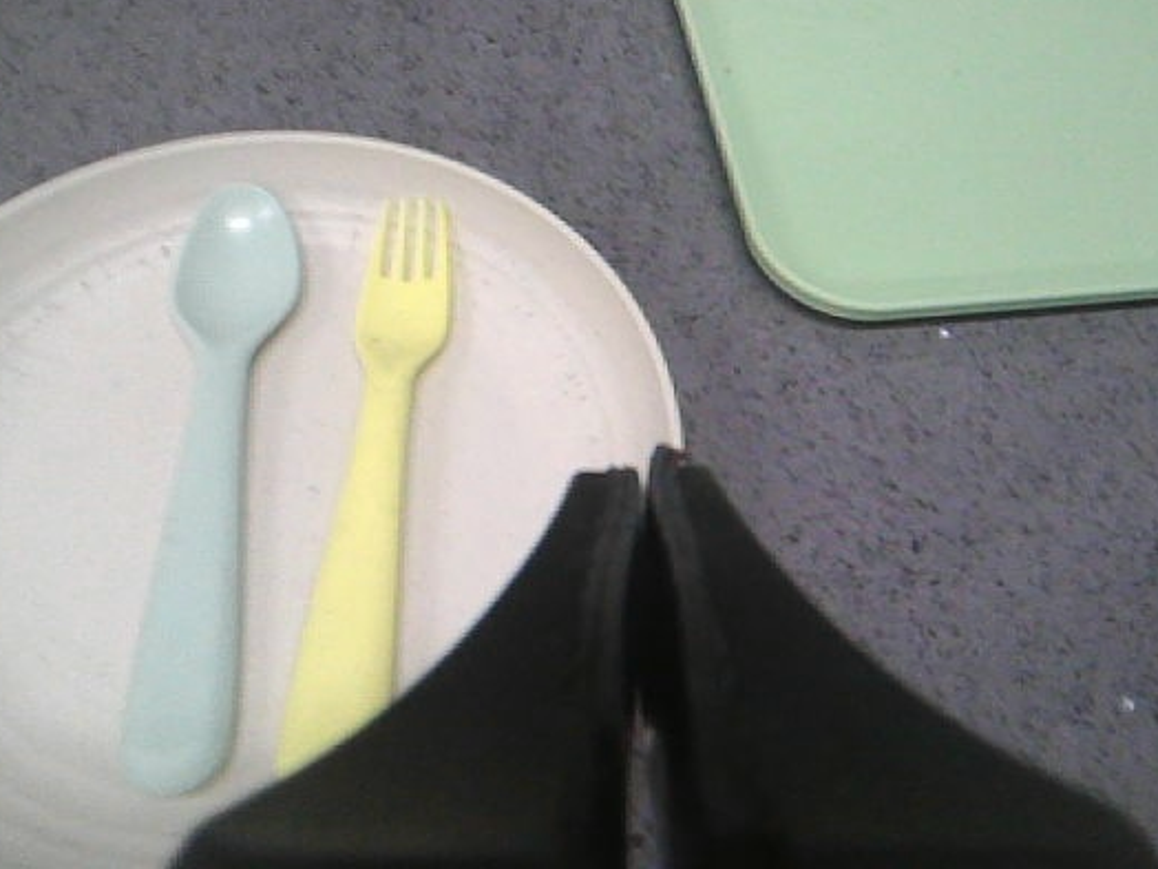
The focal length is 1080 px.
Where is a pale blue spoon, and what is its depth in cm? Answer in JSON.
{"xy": [237, 270], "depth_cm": 30.0}
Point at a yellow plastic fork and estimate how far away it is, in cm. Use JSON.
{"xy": [341, 686], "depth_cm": 24.2}
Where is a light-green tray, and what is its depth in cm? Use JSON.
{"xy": [1024, 63], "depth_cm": 41.0}
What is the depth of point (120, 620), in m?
0.251
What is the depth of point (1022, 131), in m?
0.387
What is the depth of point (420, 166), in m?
0.315
